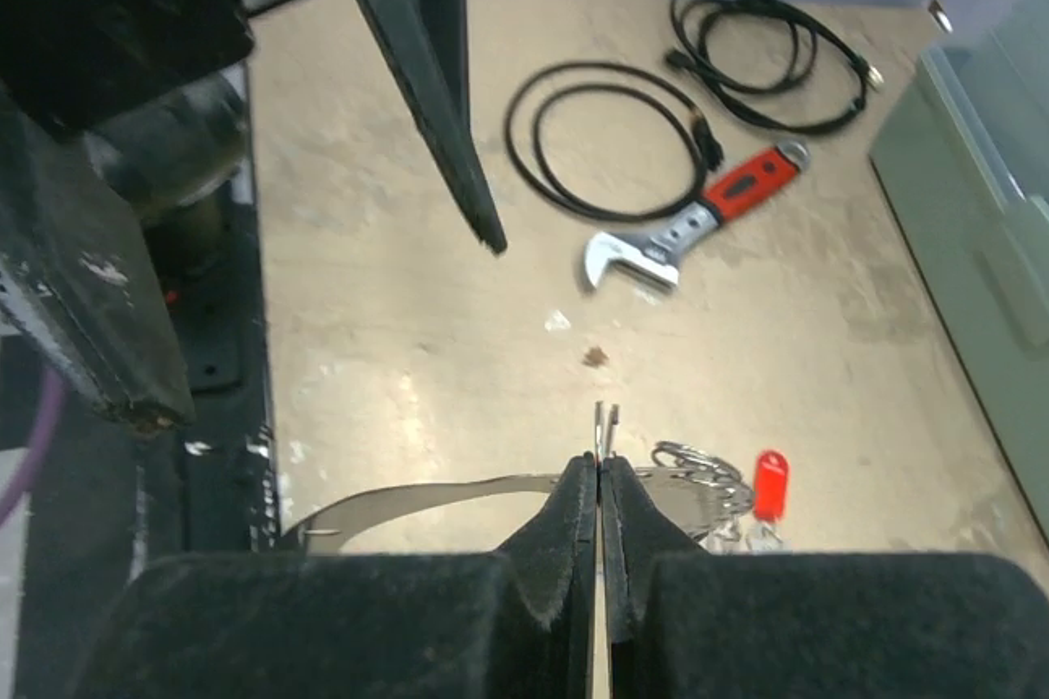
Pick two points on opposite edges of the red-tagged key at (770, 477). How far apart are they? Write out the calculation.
True size ~ 4.6 cm
Opposite edges: (766, 520), (774, 451)
Apparent size = sqrt((774 - 766)**2 + (520 - 451)**2) = 69 px
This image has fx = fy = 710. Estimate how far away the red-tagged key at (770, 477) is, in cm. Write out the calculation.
Depth = focal length * true size / apparent size = 710 * 4.6 / 69 = 47.3 cm
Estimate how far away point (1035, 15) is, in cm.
49.2
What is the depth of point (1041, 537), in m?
0.498
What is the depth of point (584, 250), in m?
0.516
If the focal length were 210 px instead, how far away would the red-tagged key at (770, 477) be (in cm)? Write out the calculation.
Depth = focal length * true size / apparent size = 210 * 4.6 / 69 = 14.0 cm
